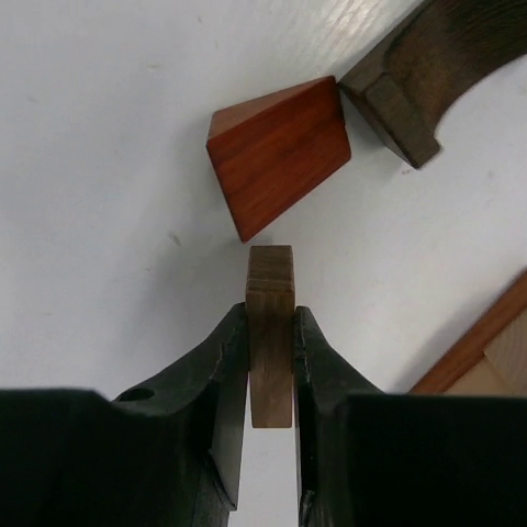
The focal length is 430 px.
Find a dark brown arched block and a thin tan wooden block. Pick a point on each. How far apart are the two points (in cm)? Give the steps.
Dark brown arched block: at (452, 43), depth ≈ 12.7 cm
Thin tan wooden block: at (270, 296), depth ≈ 12.8 cm
Gap in the image plane ≈ 9.2 cm
Depth gap = 12.8 - 12.7 = 0.1 cm
Total distance = √(gap in the image plane² + depth gap²) = √(9.2² + 0.1²) = 9.2 cm
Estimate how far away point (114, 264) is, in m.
0.163
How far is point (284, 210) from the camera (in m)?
0.129
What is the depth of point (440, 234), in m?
0.172
